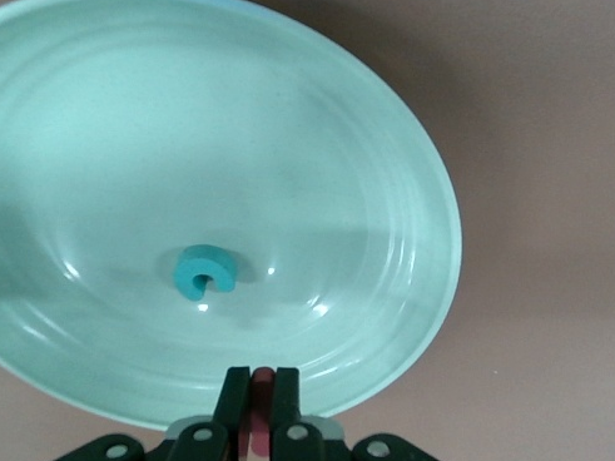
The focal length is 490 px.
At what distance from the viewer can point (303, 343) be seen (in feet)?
0.715

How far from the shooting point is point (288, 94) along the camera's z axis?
0.155 m

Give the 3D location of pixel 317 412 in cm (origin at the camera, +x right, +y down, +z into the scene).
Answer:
(0.4, 8.0, 21.7)

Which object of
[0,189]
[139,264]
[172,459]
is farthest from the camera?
[139,264]

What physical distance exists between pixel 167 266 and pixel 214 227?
0.029m

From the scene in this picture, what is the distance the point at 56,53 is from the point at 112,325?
12.0 centimetres

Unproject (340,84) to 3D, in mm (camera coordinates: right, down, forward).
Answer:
(10, -44, 147)

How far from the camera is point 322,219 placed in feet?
0.605

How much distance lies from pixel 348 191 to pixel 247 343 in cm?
8.9

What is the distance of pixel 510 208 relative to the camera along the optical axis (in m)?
0.187

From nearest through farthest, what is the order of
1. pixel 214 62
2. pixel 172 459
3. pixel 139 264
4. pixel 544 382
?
pixel 172 459 < pixel 214 62 < pixel 139 264 < pixel 544 382

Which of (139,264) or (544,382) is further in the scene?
(544,382)

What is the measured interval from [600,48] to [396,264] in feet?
0.323

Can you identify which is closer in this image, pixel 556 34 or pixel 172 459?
pixel 172 459

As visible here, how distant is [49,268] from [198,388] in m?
0.086

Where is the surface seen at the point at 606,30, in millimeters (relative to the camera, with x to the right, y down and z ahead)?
(92, -61, 149)

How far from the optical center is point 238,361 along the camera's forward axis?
22.3cm

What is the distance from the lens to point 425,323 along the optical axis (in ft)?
0.617

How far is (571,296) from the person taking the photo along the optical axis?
8.44 inches

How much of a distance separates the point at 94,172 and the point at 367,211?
10.1cm

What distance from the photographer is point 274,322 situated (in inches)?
8.41

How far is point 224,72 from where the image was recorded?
0.151 meters

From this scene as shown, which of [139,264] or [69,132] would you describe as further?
[139,264]
